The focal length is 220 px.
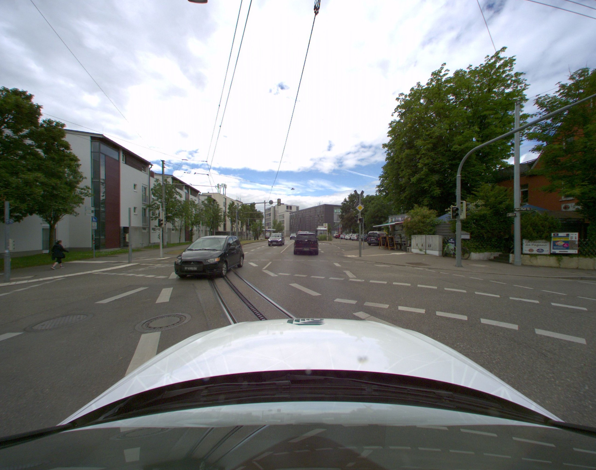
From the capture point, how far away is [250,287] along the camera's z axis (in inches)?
264

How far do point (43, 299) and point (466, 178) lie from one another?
83.1 ft

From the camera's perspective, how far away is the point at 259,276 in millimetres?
8279

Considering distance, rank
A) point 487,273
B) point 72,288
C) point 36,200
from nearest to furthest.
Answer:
point 72,288, point 487,273, point 36,200

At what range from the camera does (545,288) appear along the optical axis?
21.9 feet

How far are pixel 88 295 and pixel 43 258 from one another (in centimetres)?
1663

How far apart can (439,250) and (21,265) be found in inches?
1022

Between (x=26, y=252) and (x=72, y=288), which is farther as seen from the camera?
(x=26, y=252)

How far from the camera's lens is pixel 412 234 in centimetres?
1759

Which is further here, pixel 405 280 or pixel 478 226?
pixel 478 226

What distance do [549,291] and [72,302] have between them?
12.5 metres

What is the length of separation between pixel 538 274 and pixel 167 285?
14.7 metres

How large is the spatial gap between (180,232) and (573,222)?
43.1m

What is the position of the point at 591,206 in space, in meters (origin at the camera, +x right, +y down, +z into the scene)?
(15.39, -1.49, 11.42)

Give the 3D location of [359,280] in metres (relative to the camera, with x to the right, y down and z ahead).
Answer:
(2.05, 1.50, 7.43)

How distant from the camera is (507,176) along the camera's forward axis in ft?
70.3

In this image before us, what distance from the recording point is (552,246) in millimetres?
11135

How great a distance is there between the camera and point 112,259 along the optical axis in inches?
690

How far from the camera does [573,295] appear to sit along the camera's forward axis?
5.85 m

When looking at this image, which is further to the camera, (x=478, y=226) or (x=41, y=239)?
(x=41, y=239)

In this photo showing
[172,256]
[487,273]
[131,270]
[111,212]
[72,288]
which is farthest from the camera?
[111,212]

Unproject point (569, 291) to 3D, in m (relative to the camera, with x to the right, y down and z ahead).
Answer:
(7.79, 1.60, 6.30)

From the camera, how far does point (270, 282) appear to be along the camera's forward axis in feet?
24.1
